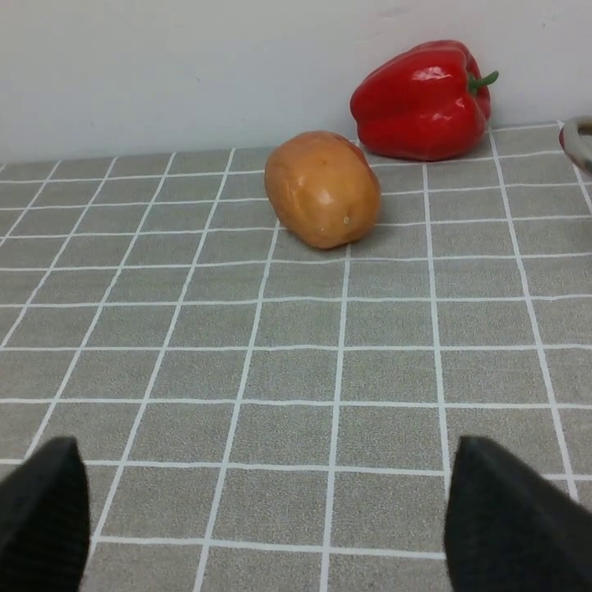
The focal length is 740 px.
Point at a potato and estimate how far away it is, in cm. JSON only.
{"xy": [320, 179], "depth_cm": 39.0}
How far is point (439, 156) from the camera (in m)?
0.468
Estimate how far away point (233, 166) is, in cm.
50.1
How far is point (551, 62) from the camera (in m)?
0.481
